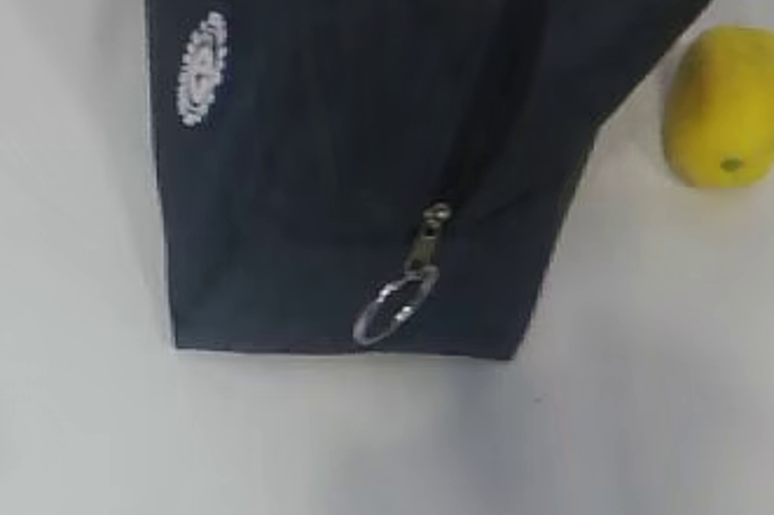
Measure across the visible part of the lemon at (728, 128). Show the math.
Physical size ≈ 6.6 cm
Edges: (728, 24), (728, 188)
Size in pixels = 188 - 24 = 164 px
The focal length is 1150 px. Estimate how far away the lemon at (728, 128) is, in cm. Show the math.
Distance = focal length * physical size / size in pixels = 1150 * 6.6 / 164 = 46.3 cm
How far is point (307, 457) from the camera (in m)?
0.42
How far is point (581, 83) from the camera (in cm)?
31.9
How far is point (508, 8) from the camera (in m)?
0.30
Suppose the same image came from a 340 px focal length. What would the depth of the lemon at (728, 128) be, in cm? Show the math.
Distance = focal length * physical size / size in pixels = 340 * 6.6 / 164 = 13.7 cm
